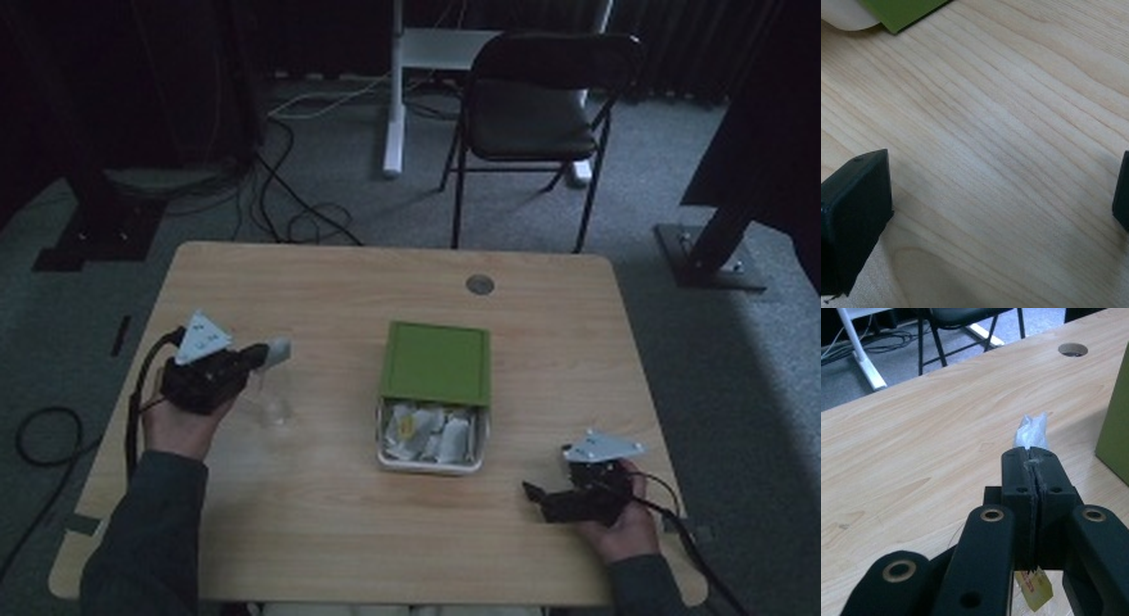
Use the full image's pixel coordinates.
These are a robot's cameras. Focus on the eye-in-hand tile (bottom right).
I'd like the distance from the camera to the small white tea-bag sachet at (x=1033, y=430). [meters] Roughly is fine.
0.14
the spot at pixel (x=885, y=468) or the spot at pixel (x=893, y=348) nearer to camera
spot at pixel (x=885, y=468)
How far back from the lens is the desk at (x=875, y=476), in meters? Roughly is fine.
0.32
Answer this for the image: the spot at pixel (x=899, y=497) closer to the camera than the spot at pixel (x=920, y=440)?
yes
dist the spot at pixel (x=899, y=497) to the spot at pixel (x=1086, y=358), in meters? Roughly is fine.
0.35
